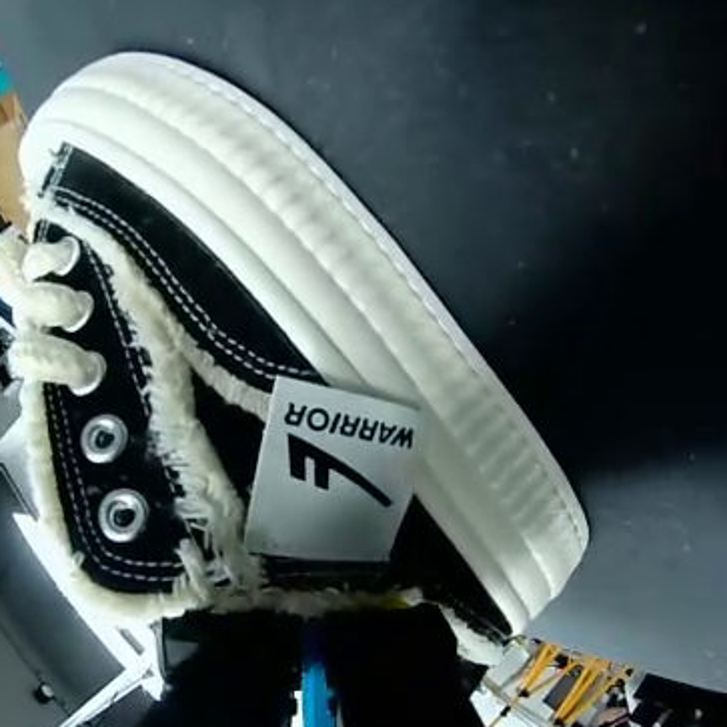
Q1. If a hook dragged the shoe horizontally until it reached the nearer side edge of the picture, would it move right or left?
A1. Left.

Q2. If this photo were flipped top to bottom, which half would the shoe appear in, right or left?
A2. Left.

